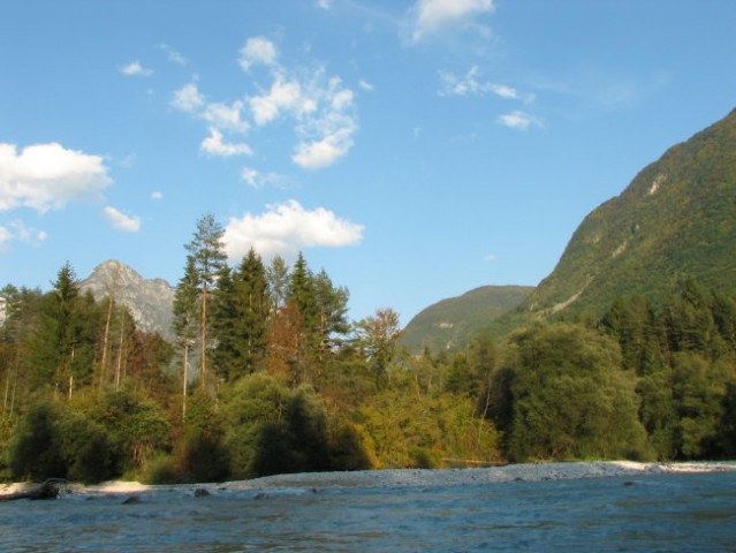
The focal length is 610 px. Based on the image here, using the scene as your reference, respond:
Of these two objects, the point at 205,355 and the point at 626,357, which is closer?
the point at 205,355

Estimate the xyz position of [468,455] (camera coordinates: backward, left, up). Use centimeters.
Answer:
(-5466, -894, -1598)

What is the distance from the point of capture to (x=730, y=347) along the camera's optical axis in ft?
235

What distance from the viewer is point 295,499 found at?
28.4 m

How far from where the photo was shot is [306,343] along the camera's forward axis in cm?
5597

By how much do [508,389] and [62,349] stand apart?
134ft

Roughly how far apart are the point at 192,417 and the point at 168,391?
14.8 m

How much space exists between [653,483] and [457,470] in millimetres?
13967

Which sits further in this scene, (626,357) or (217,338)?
(626,357)

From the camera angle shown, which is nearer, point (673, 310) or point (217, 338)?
point (217, 338)

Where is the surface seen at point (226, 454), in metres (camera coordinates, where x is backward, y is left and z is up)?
(-42.69, 9.87, -12.40)

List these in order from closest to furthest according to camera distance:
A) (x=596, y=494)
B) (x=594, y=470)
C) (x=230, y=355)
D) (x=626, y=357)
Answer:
(x=596, y=494) < (x=594, y=470) < (x=230, y=355) < (x=626, y=357)

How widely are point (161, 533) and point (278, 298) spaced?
4684cm

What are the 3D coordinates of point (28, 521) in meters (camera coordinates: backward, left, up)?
(-22.06, 12.24, -8.82)

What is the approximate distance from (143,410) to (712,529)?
39.2m

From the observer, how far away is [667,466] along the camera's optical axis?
4103 cm

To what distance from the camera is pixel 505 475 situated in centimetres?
3778

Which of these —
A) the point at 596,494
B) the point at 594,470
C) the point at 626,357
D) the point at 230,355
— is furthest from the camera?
the point at 626,357

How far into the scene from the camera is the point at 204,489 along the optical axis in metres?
32.8

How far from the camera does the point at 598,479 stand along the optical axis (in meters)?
33.3

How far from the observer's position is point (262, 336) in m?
54.2

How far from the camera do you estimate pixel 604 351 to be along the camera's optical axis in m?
55.2

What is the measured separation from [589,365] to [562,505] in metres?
34.2
